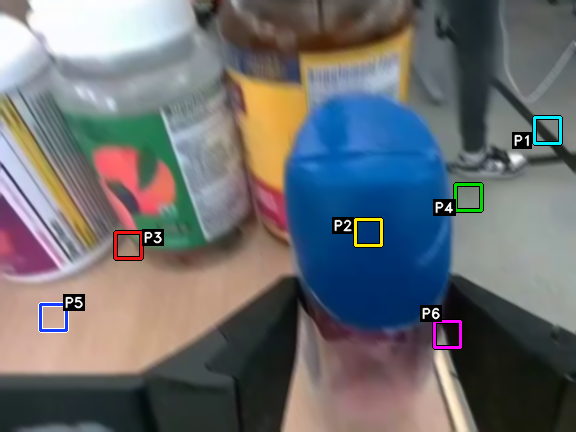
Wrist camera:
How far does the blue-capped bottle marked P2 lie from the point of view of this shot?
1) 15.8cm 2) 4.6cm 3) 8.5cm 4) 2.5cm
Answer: 3
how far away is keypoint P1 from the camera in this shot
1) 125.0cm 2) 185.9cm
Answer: 2
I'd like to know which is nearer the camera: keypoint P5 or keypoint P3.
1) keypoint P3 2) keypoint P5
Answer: 2
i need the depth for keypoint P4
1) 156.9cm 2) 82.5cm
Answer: 1
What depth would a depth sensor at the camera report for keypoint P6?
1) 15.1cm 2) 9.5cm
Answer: 2
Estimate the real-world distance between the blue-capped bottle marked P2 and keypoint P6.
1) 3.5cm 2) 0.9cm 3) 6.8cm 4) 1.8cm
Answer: 1
